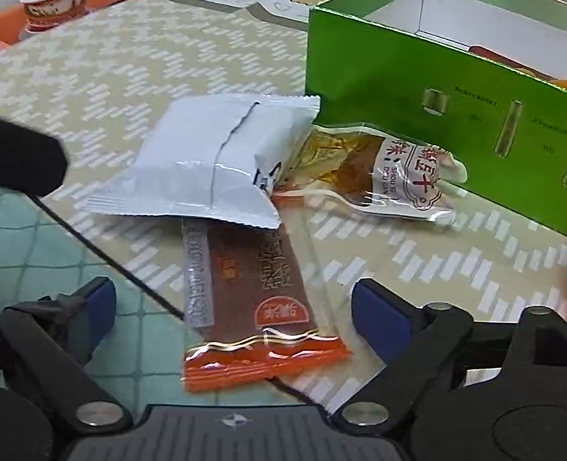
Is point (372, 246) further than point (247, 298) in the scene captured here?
Yes

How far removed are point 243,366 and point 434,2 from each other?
35.0 cm

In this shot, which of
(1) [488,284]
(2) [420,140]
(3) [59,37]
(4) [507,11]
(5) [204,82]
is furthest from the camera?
(3) [59,37]

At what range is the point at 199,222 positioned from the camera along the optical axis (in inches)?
7.16

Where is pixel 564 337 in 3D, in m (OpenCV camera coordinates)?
(0.058, 0.024, 0.079)

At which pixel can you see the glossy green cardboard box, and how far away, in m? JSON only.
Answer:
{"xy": [508, 117], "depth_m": 0.180}

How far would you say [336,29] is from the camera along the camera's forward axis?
0.667 ft

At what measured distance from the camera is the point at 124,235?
0.186 meters

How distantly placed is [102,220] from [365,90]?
0.141 meters

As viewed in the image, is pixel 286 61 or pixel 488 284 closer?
pixel 488 284

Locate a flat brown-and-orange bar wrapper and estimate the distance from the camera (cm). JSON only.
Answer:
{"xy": [253, 299], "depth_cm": 15.8}

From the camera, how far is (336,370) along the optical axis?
0.148 m

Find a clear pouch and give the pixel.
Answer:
(380, 171)

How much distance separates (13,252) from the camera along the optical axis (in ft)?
0.571

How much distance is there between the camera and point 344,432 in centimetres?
6.0

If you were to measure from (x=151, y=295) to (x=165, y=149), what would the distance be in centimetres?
6.2

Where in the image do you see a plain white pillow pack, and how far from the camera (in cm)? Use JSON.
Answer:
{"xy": [210, 159], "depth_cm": 17.5}

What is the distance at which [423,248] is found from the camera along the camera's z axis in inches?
7.42

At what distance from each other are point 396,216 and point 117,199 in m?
0.116

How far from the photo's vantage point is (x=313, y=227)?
0.196 meters

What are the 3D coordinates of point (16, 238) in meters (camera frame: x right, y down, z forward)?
(-0.119, 0.007, 0.180)
